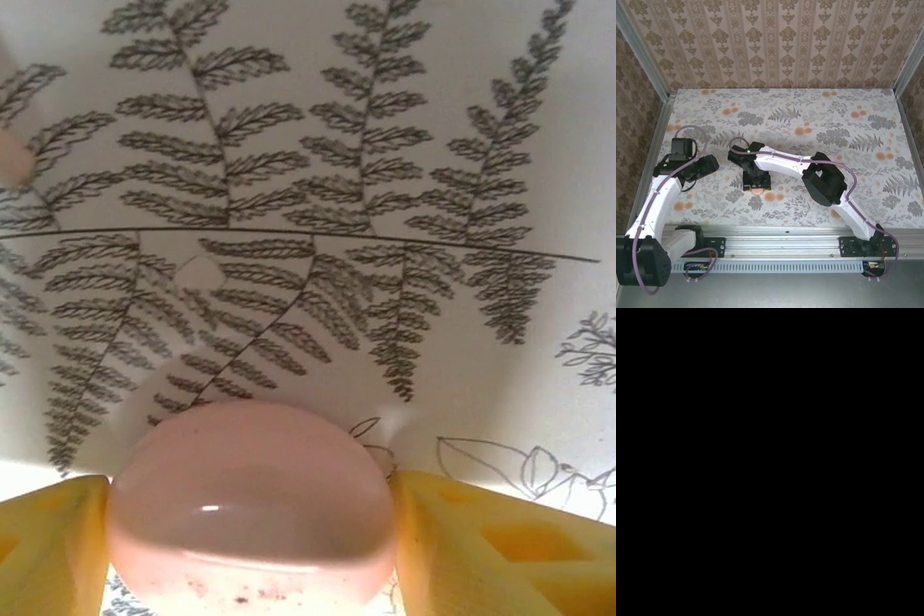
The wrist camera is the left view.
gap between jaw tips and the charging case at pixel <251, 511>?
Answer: 1.7 cm
